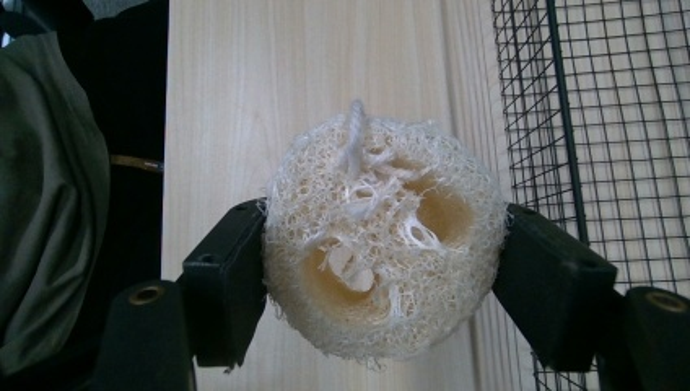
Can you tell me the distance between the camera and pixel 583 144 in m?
0.240

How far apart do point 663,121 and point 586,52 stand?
6.8 centimetres

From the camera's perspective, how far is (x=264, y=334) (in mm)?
235

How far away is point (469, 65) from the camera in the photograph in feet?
0.833

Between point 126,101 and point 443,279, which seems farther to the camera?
point 126,101

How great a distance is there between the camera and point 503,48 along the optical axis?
9.97 inches

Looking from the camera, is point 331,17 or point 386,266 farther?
point 331,17

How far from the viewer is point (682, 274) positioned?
0.731 feet

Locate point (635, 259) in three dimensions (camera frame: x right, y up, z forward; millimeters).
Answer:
(188, -42, 227)

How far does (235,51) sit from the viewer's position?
0.268 metres

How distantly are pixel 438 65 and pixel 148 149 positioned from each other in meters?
0.309

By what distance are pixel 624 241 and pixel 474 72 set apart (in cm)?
15.1

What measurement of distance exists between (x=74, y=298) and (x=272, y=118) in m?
0.248

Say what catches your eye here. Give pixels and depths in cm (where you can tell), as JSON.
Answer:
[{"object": "loofah", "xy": [383, 248]}, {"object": "basket", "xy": [604, 123], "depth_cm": 24.1}]

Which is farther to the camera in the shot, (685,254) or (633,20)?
(633,20)

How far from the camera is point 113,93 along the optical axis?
0.362 m

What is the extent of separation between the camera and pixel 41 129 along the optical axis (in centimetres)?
31.1

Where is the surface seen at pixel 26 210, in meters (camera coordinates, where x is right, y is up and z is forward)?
(-0.264, -0.013, 0.292)
